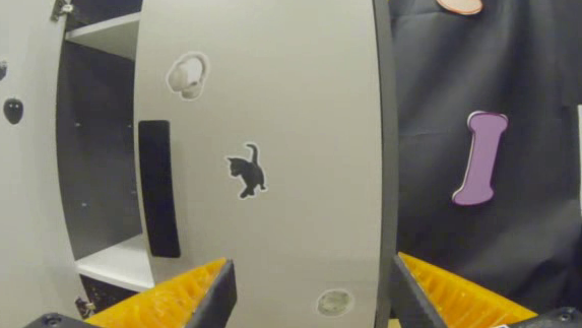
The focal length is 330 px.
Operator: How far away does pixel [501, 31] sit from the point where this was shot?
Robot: about 708 millimeters
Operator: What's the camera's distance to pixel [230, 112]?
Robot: about 330 millimeters
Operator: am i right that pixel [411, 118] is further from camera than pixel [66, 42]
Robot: yes
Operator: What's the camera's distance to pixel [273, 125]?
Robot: about 329 millimeters
